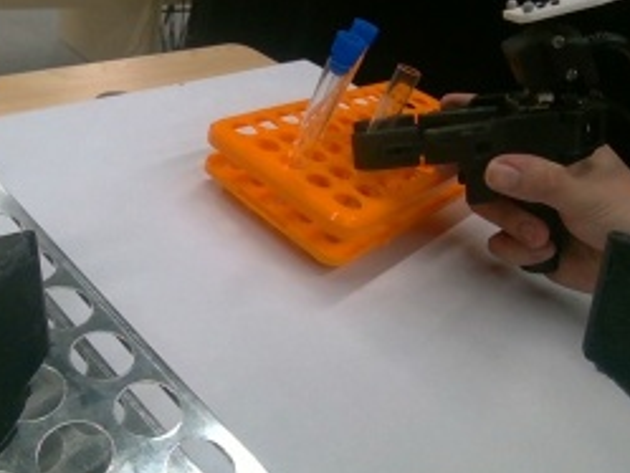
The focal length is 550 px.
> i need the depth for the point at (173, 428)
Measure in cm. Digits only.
14.9
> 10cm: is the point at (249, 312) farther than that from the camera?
Yes
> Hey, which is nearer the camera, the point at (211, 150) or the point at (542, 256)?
point at (542, 256)
